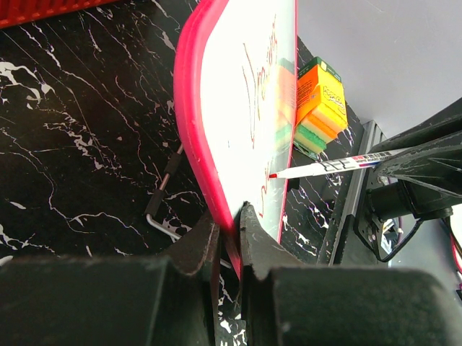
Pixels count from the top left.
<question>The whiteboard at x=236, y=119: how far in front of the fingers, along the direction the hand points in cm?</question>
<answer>1.8 cm.</answer>
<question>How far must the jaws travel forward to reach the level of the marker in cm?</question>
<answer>7.1 cm.</answer>
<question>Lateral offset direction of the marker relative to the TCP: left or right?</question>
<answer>Right.</answer>
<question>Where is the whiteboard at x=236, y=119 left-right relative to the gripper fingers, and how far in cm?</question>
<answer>0.4 cm right.</answer>
